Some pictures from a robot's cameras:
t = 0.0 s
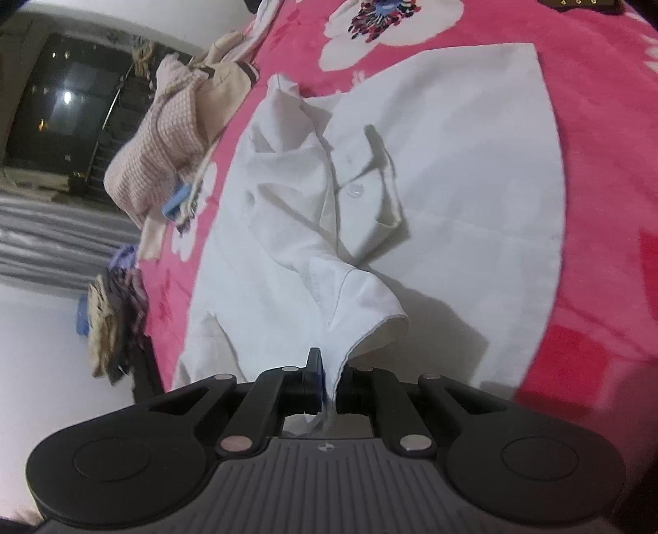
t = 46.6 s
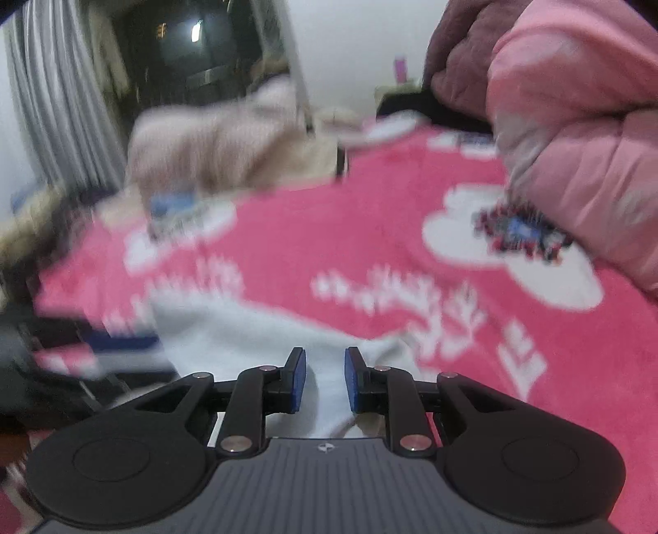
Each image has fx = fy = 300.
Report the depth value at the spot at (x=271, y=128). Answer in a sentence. The depth of the spot at (x=271, y=128) is 45.3cm.
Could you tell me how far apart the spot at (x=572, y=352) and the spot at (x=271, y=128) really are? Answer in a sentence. Measured point to point, the spot at (x=572, y=352) and the spot at (x=271, y=128) are 49.4cm apart.
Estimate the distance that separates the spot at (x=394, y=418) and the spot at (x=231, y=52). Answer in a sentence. The spot at (x=231, y=52) lies at a distance from the spot at (x=394, y=418) of about 358.2cm.
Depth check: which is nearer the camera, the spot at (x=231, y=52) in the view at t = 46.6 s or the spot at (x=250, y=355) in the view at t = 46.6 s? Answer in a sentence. Comparing how far the spot at (x=231, y=52) in the view at t = 46.6 s and the spot at (x=250, y=355) in the view at t = 46.6 s are from the camera, the nearer is the spot at (x=250, y=355) in the view at t = 46.6 s.
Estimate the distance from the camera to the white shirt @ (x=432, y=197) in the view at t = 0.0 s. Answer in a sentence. The white shirt @ (x=432, y=197) in the view at t = 0.0 s sits 16.5cm from the camera.
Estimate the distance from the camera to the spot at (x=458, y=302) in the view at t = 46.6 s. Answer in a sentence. Seen from the camera, the spot at (x=458, y=302) in the view at t = 46.6 s lies at a depth of 20.6cm.
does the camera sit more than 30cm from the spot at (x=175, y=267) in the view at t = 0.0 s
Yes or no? yes
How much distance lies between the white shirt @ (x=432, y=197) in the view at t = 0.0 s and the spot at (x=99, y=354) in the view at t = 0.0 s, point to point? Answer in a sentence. Between the white shirt @ (x=432, y=197) in the view at t = 0.0 s and the spot at (x=99, y=354) in the view at t = 0.0 s, the distance is 86.5cm.
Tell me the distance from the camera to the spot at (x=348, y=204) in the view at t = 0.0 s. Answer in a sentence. The distance from the camera to the spot at (x=348, y=204) in the view at t = 0.0 s is 20.2cm.
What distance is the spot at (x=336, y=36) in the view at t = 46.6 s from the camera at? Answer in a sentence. The camera sees the spot at (x=336, y=36) in the view at t = 46.6 s at a depth of 135.7cm.
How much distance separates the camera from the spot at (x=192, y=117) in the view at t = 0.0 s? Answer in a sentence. The z-distance from the camera to the spot at (x=192, y=117) in the view at t = 0.0 s is 46.0cm.
